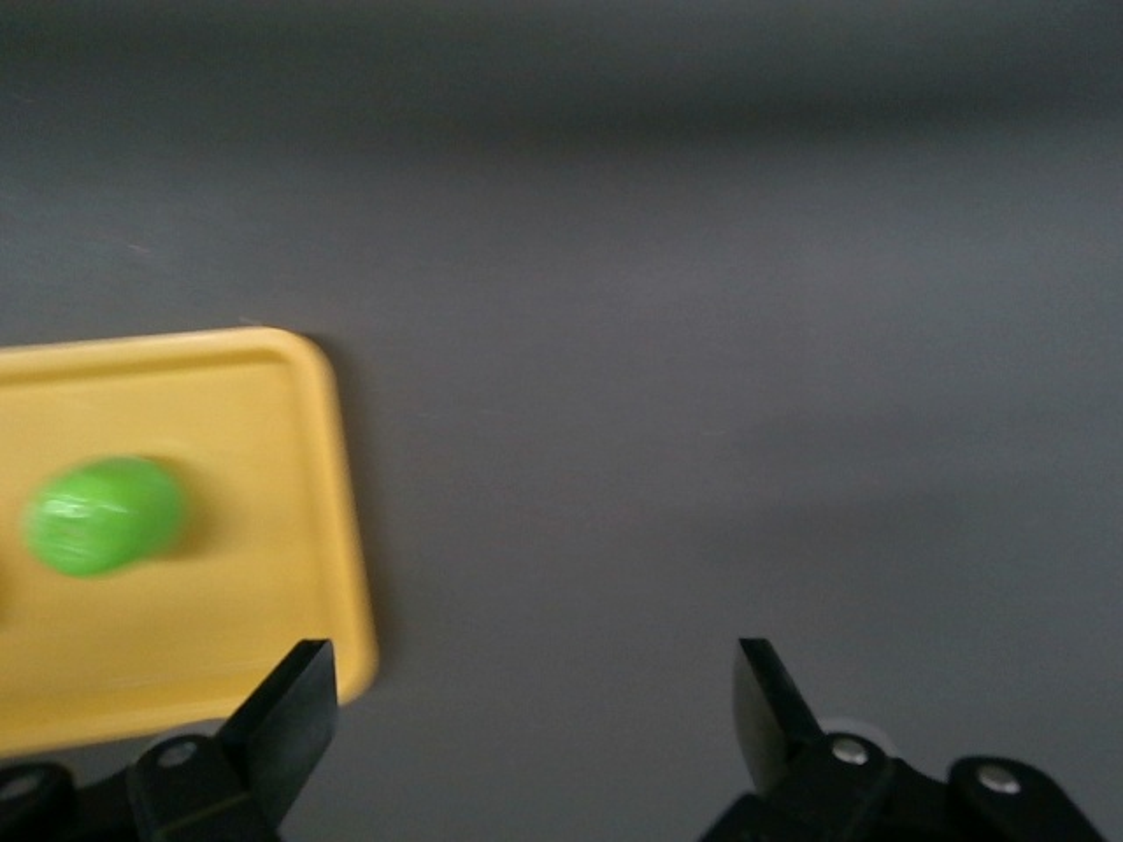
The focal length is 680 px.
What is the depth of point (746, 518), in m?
0.523
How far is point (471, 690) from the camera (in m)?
0.515
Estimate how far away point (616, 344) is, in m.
0.489
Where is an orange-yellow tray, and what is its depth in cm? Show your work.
Location: (158, 644)
Edge pixels: (153, 337), (190, 719)
Apparent size = √((190 − 153)² + (719 − 337)²) = 384 px
True size ≈ 26.6 cm
Distance from the camera = focal length × true size ÷ apparent size = 680 × 26.6 ÷ 384 = 47.1 cm
